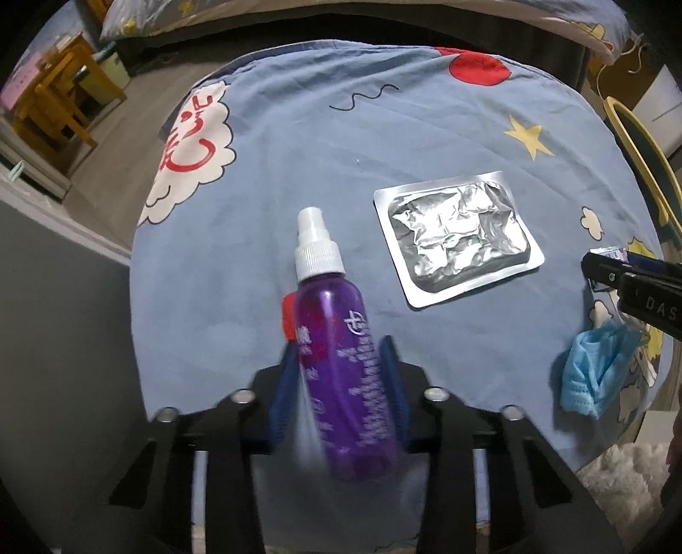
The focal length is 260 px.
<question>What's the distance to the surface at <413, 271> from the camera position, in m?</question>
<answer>0.133 m.</answer>
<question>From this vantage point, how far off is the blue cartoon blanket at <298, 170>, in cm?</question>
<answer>15.0 cm.</answer>
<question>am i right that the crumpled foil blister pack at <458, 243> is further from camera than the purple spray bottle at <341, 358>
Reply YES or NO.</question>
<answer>YES.</answer>
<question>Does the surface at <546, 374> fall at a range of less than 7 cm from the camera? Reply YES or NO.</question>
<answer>NO.</answer>
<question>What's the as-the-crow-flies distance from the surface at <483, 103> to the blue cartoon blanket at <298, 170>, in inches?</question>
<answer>6.9 in.</answer>
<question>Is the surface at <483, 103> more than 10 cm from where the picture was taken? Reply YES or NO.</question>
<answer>YES.</answer>
